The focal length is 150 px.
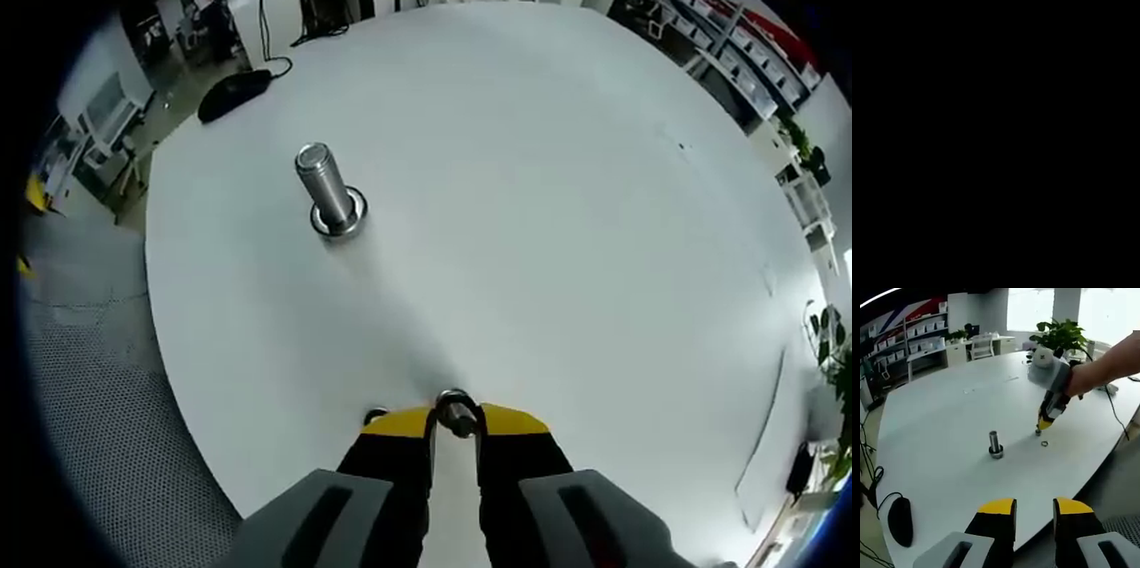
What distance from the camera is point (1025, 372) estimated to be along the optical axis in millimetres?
862

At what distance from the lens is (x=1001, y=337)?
315.9 centimetres

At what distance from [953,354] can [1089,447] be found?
127.78 inches

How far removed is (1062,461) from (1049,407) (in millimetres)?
132

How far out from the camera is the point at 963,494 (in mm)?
292

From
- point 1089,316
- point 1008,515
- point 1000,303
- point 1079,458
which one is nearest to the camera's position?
point 1008,515

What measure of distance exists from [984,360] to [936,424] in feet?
2.86

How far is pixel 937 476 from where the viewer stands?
0.34 metres

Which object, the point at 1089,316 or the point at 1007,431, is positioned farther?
the point at 1089,316

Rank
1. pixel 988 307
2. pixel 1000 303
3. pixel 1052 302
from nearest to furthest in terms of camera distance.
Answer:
pixel 1052 302
pixel 1000 303
pixel 988 307

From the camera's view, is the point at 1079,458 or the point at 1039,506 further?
the point at 1079,458

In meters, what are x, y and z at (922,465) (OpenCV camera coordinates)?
(-0.212, 0.097, 0.362)

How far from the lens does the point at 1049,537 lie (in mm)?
207

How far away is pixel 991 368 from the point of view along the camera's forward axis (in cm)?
96.4

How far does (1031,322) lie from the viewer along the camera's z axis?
3262 millimetres

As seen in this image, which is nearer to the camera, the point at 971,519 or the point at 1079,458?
the point at 971,519

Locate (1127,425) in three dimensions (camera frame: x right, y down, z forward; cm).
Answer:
(45.2, -1.4, 40.4)

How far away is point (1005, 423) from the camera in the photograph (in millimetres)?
466

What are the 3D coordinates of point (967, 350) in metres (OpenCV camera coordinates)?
(-0.815, -1.714, 3.064)

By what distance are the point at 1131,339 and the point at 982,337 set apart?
3446mm

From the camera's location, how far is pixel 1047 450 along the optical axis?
1.196ft

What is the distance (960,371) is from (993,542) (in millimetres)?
1072

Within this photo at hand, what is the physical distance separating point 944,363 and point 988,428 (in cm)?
352.4
